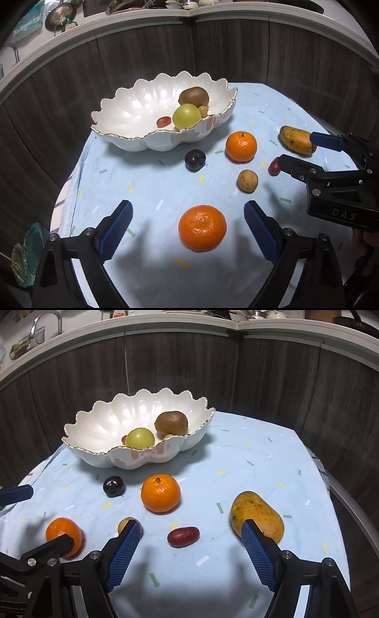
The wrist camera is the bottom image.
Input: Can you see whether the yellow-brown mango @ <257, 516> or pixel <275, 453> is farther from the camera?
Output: Pixel <275, 453>
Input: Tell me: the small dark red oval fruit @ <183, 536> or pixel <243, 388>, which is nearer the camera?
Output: The small dark red oval fruit @ <183, 536>
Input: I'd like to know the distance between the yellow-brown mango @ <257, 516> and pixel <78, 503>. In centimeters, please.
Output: 22.8 cm
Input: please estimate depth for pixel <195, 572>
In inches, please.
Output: 5.1 in
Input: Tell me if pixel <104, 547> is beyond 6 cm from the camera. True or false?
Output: True
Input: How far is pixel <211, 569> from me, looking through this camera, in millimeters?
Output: 130 mm
